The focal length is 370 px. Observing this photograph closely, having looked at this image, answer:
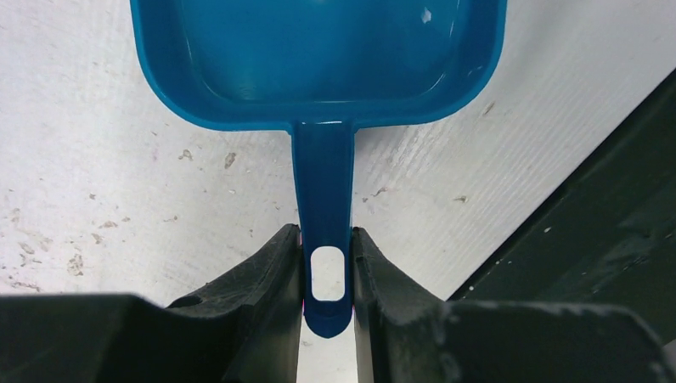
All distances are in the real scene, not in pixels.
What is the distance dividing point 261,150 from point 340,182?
0.085 m

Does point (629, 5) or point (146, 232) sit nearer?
point (629, 5)

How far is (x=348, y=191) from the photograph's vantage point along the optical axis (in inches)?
4.74

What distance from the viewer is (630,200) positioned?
18.7cm

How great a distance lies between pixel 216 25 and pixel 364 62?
5.3 cm

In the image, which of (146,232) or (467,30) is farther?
(146,232)

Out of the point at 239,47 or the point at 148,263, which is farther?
the point at 148,263

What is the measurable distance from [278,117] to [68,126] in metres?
0.145

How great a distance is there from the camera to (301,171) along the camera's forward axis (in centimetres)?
11.8

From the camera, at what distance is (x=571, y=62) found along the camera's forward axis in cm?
15.7

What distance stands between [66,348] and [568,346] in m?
0.044

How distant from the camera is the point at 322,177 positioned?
119 millimetres

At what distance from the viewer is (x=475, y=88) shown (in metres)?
0.114

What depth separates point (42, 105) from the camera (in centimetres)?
19.0

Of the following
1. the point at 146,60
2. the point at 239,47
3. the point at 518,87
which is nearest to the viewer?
the point at 146,60

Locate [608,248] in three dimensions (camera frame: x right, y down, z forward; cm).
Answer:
(15.1, 3.2, 20.3)

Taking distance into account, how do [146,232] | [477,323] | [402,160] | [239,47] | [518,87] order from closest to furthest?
1. [477,323]
2. [239,47]
3. [518,87]
4. [402,160]
5. [146,232]

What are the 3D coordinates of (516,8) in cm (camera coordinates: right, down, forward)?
(7.3, -7.5, 14.9)

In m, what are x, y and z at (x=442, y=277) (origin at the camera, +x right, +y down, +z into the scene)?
(0.064, 0.053, 0.226)

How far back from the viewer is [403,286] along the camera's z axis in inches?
3.23

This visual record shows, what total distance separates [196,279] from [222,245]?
0.039 m

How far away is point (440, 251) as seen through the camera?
0.708 ft

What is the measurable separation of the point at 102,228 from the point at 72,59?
10.4 centimetres
